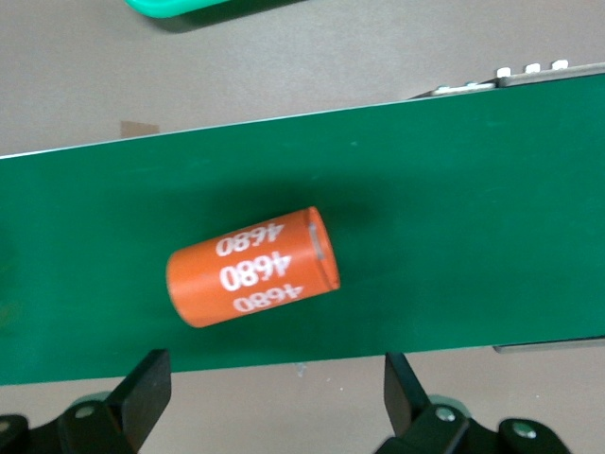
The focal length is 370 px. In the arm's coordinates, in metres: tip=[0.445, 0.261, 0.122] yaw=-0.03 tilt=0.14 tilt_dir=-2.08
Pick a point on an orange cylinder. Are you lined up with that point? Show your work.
Orange cylinder: at (276, 262)
Where the gripper would land: (292, 303)
Error right in the picture ≈ -0.003 m
Error up in the picture ≈ 0.041 m
Picture right, in the arm's axes = (cos(yaw), sin(yaw)) = (cos(-0.03), sin(-0.03)) = (1.000, -0.030)
Picture up, in the arm's axes = (-sin(yaw), cos(yaw)) = (0.030, 1.000)
Move = error right × picture right + error up × picture up = -0.003 × (1.000, -0.030) + 0.041 × (0.030, 1.000) = (-0.002, 0.041) m
New position = tip + move = (0.445, 0.261) + (-0.002, 0.041) = (0.443, 0.302) m
Length of the move = √((-0.002)² + 0.041²) = 0.041 m
Lined up (within 0.02 m)? 0.041 ≥ 0.02, so no
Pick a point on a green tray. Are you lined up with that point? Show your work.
Green tray: at (460, 203)
Where the gripper would land: (292, 303)
Error right in the picture ≈ 0.095 m
Error up in the picture ≈ 0.061 m
Picture right, in the arm's axes = (cos(yaw), sin(yaw)) = (cos(-0.03), sin(-0.03)) = (1.000, -0.030)
Picture up, in the arm's axes = (-sin(yaw), cos(yaw)) = (0.030, 1.000)
Move = error right × picture right + error up × picture up = 0.095 × (1.000, -0.030) + 0.061 × (0.030, 1.000) = (0.097, 0.058) m
New position = tip + move = (0.445, 0.261) + (0.097, 0.058) = (0.542, 0.319) m
Length of the move = √(0.097² + 0.058²) = 0.113 m
Lined up (within 0.02 m)? 0.113 ≥ 0.02, so no
